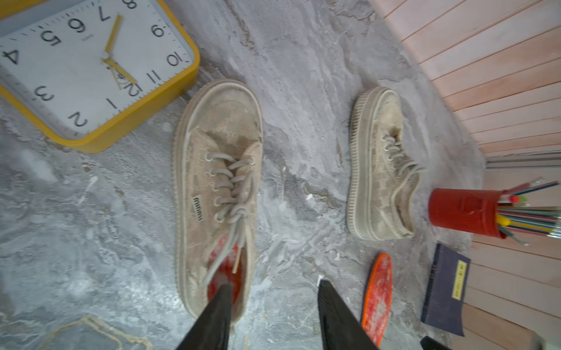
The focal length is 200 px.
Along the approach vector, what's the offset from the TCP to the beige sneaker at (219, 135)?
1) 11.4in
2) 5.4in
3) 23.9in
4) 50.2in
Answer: 2
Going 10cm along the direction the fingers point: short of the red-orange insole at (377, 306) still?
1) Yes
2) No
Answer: 1
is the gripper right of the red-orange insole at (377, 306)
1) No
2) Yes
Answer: 1
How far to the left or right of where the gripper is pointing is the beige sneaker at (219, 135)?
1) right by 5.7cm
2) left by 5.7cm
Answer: 2
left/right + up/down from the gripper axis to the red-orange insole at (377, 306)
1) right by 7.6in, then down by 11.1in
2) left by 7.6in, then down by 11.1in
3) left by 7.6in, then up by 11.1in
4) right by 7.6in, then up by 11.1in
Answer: 1
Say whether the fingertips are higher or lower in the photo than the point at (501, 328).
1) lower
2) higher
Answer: 2
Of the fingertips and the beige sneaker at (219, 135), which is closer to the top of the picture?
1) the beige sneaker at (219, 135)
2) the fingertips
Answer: 1
